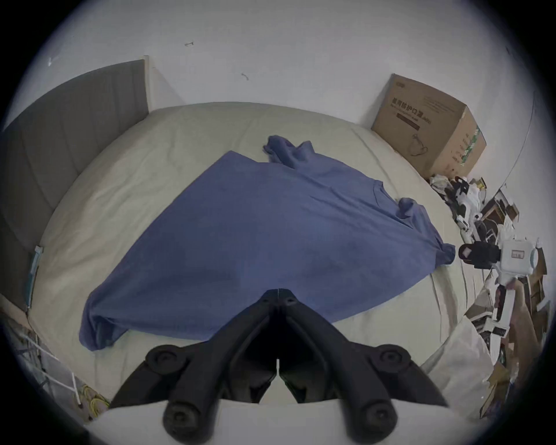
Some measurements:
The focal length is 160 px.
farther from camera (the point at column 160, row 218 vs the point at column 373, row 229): The point at column 373, row 229.
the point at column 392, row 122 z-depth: 764 mm.
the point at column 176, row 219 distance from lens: 226 mm.
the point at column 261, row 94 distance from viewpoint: 755 mm.
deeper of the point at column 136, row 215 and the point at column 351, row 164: The point at column 351, row 164.
